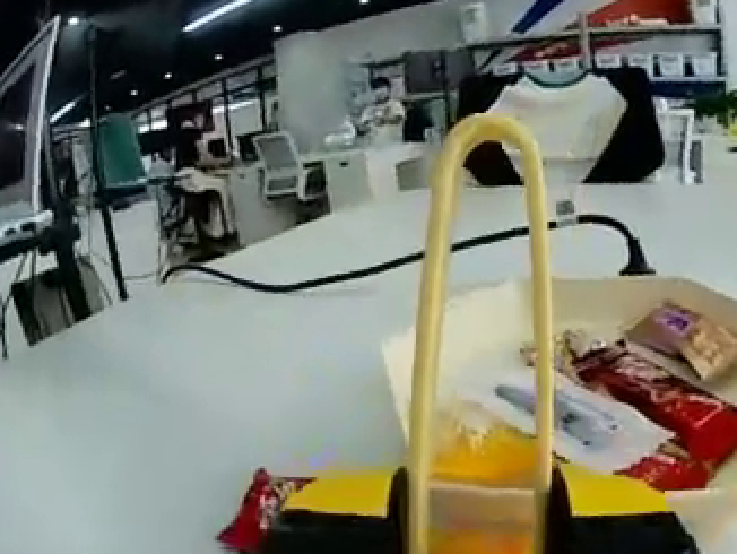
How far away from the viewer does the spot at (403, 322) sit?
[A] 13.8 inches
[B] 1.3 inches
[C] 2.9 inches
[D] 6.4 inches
A

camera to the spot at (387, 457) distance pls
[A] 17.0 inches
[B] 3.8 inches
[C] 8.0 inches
C

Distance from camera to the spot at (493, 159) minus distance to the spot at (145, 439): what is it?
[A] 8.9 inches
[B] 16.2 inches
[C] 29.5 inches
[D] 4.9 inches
C

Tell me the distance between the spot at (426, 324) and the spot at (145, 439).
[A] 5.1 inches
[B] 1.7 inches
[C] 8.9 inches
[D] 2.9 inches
C

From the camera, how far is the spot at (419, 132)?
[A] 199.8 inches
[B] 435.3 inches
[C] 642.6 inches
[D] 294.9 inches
A

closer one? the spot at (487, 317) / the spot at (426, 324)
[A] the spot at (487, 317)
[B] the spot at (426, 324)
B

